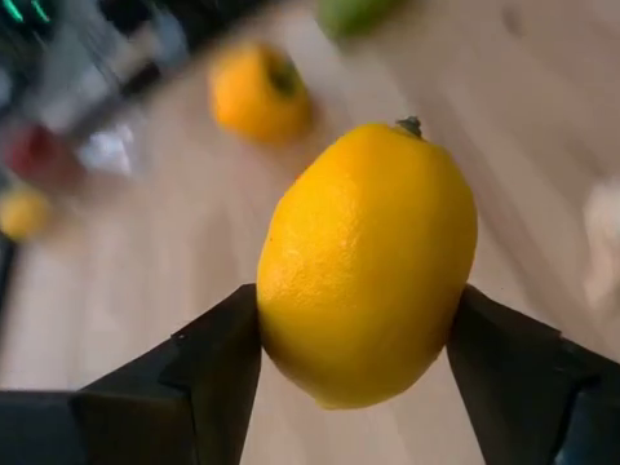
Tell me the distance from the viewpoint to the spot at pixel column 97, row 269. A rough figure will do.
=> 0.47 m
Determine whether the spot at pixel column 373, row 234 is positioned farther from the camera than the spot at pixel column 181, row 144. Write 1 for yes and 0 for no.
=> 0
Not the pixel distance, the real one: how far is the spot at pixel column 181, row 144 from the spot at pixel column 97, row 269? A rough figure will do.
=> 0.17 m
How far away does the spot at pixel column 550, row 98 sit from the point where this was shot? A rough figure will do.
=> 0.28 m
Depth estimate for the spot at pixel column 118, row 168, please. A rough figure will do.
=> 0.54 m
